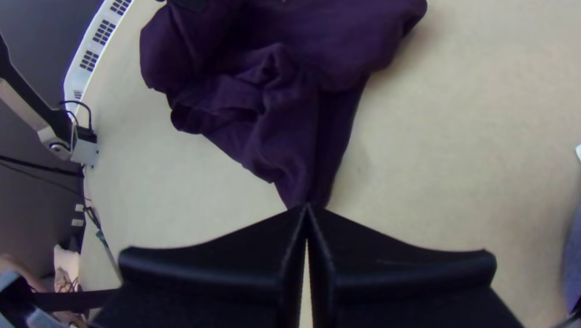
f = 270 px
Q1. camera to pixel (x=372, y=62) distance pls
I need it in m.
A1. Somewhere near 0.209 metres.

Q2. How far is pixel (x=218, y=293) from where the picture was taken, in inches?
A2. 1.6 inches.

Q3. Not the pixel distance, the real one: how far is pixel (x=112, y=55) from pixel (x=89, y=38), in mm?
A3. Looks like 517 millimetres.

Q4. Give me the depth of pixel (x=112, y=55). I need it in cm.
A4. Roughly 54.4 centimetres.

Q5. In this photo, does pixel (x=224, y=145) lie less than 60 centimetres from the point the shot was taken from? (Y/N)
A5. Y

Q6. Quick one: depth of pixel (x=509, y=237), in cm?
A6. I'd estimate 15.5 centimetres.

